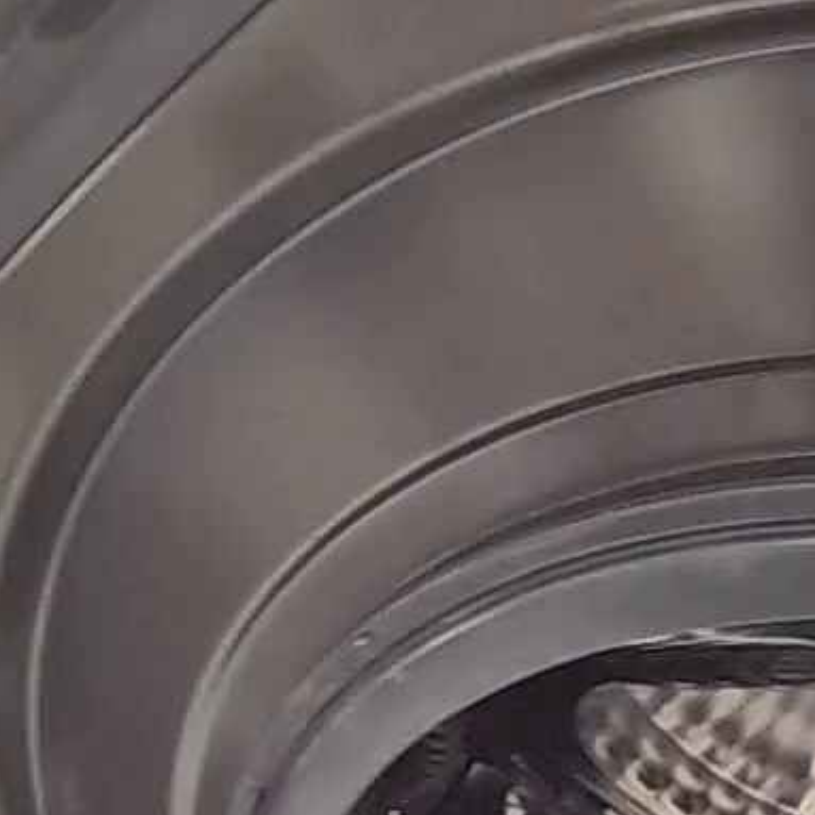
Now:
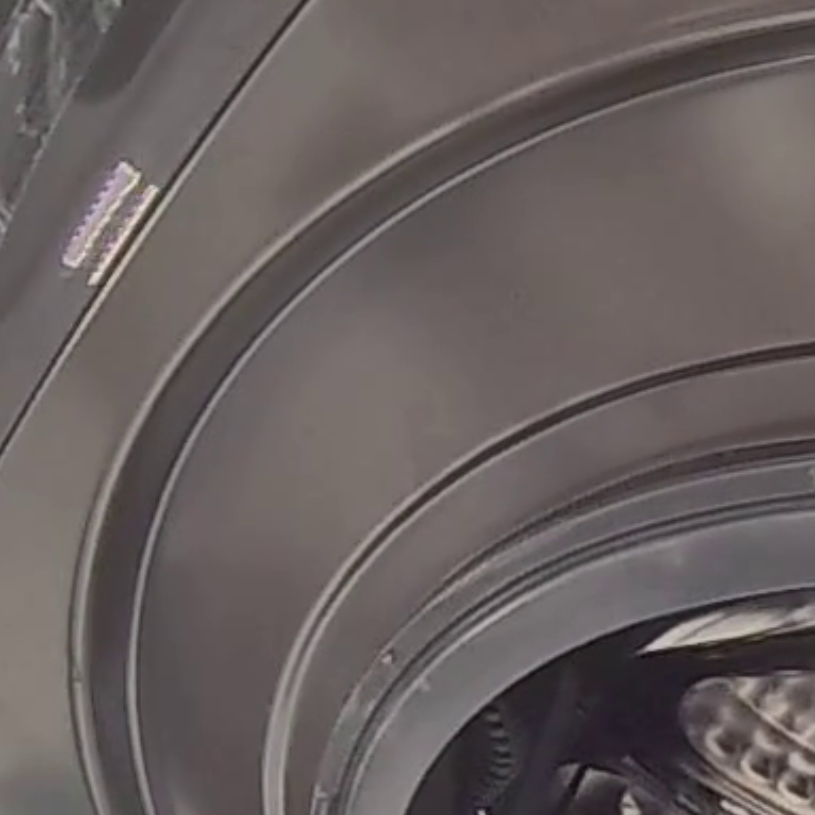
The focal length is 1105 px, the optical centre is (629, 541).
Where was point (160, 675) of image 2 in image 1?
[78, 625]
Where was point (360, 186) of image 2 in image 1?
[443, 90]
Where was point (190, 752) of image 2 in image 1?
[88, 711]
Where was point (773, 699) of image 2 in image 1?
[667, 709]
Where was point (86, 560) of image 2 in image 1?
[12, 484]
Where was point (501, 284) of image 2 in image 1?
[587, 228]
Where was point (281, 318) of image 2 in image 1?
[311, 231]
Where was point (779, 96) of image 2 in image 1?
out of view
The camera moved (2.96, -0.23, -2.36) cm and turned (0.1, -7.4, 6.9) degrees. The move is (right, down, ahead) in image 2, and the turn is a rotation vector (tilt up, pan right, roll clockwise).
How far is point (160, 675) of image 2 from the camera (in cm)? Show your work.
Match in image 1: (78, 625)
Lens distortion: too large to triangulate
Depth ≈ 25.9 cm
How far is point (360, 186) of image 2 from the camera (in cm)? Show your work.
Match in image 1: (443, 90)
Lens distortion: too large to triangulate
Depth ≈ 17.3 cm
